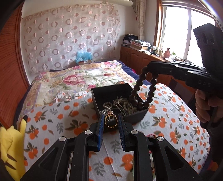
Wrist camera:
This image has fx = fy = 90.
- Can you tell how far the patterned curtain seen at (70,36) is from the camera, in cm?
- 134.9 centimetres
- please estimate depth for pixel (43,80)
Measure in cm.
- 86.1 centimetres
- From where the camera stands, is the bed seen at (55,122) or the open black box seen at (120,100) closer?
- the bed
- How much is the distance from the wooden cabinet seen at (136,60) to the bed seen at (55,122), in cm?
- 183.6 centimetres
- What's the camera's distance to the wooden cabinet seen at (136,60), in cm?
- 168.4 centimetres
